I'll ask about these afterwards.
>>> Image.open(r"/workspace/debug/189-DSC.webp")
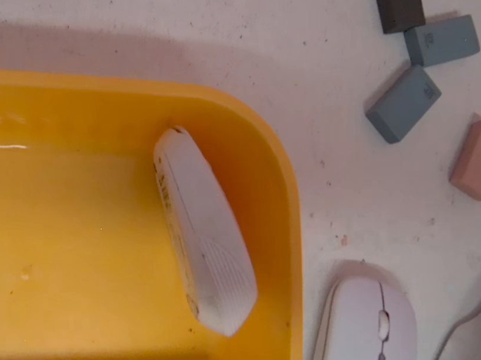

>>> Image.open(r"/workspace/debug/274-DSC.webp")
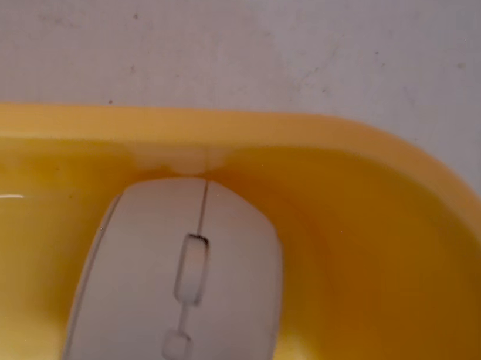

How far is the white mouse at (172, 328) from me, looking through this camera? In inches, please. 3 inches.
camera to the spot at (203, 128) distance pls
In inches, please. 3 inches.
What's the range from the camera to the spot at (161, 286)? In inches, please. 3 inches.
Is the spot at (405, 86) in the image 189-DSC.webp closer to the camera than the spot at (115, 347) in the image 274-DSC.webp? No.
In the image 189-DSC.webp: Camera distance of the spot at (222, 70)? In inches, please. 10 inches.
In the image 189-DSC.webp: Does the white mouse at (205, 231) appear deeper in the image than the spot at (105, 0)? No.
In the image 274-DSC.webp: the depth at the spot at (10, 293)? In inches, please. 5 inches.
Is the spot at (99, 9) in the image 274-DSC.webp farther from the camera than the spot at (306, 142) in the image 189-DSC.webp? No.
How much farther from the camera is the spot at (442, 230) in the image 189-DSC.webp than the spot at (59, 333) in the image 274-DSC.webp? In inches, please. 7 inches.
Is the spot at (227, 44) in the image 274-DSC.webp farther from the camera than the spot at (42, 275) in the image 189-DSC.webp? No.
